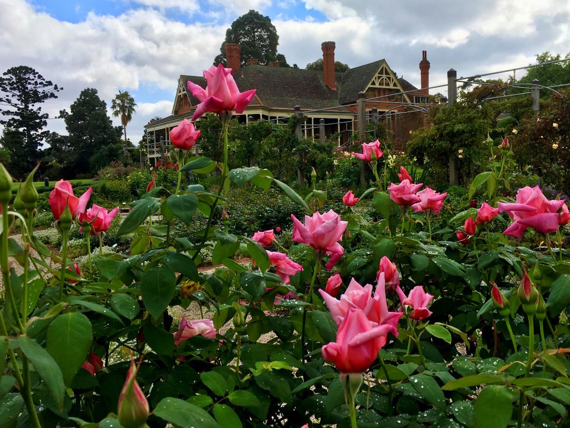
Euclidean the pink rose located at (362, 304)–the green leaf located at (69, 342): 32.5 cm
camera proximity point (357, 337) vs point (528, 199): point (357, 337)
distance from camera to the green leaf located at (69, 342): 75.2 cm
distance from point (357, 337) to point (257, 283): 14.8 cm
point (528, 199) ↔ point (74, 346) distance: 57.3 cm
lens-to-pink rose located at (362, 304) distance: 75.6 cm
